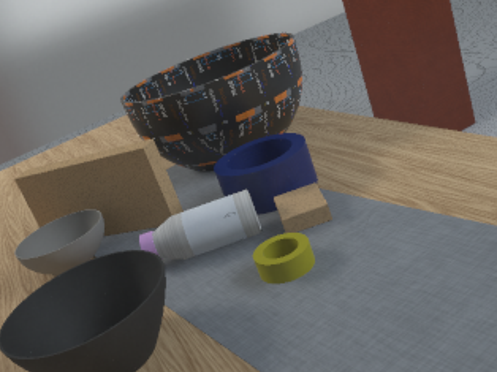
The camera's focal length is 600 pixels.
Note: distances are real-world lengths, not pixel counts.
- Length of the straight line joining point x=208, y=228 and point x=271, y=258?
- Around 9 cm.
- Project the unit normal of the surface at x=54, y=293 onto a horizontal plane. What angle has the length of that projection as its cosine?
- Around 20 degrees.
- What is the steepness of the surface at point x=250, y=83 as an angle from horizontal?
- Around 87 degrees.
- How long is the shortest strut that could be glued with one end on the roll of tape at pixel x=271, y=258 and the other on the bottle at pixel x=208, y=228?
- Around 4 cm.
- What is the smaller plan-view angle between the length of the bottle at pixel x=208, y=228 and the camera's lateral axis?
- Around 6 degrees.
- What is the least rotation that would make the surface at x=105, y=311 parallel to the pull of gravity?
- Around 32 degrees.
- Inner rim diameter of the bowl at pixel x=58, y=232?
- Around 10 cm.
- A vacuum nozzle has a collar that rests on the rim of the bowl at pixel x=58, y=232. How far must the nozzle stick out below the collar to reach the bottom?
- Around 4 cm.
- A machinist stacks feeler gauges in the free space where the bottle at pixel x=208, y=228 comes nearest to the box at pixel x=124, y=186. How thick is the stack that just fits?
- Around 7 cm.
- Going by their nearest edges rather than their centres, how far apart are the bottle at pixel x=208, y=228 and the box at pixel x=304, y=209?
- Around 2 cm.
